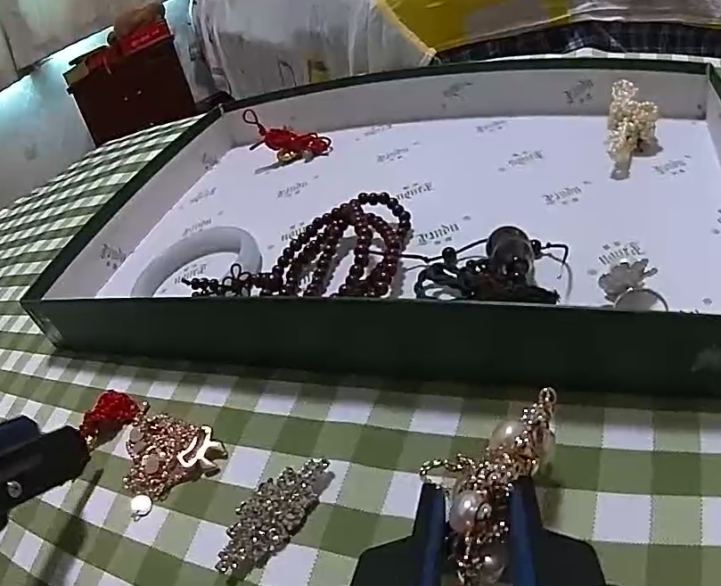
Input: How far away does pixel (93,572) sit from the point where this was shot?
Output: It's about 6.0in away.
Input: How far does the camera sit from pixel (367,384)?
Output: Estimated at 7.2in.
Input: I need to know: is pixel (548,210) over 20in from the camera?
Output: No
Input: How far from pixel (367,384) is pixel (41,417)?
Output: Best guess: 6.6in.
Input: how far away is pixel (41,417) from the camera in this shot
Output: About 8.9in.
